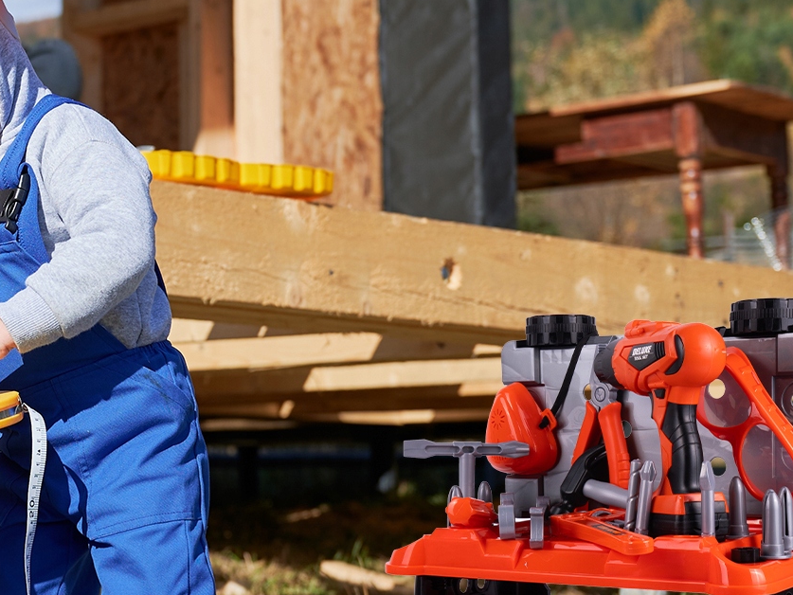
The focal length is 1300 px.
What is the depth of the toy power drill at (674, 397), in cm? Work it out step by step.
Opposite edges: (656, 321), (648, 533)
True size parallel to the image plane ≈ 28.9 cm
Size in pixels = √((656 - 648)² + (533 - 321)²) = 212 px
Distance from the camera = focal length · true size / size in pixels = 1300 · 28.9 / 212 = 177.2 cm
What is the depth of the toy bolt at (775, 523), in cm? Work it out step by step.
Opposite edges: (781, 489), (778, 559)
True size parallel to the image plane ≈ 9.2 cm
Size in pixels = √((781 - 778)² + (559 - 489)²) = 70 px
Distance from the camera = focal length · true size / size in pixels = 1300 · 9.2 / 70 = 170.9 cm
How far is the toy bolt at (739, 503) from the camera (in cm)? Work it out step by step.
Opposite edges: (737, 476), (737, 538)
True size parallel to the image plane ≈ 8.5 cm
Size in pixels = 538 - 476 = 62 px
Distance from the camera = focal length · true size / size in pixels = 1300 · 8.5 / 62 = 178.2 cm
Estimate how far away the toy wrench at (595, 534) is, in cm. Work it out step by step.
Opposite edges: (550, 517), (653, 546)
True size parallel to the image plane ≈ 14.7 cm
Size in pixels = √((653 - 550)² + (546 - 517)²) = 107 px
Distance from the camera = focal length · true size / size in pixels = 1300 · 14.7 / 107 = 178.6 cm
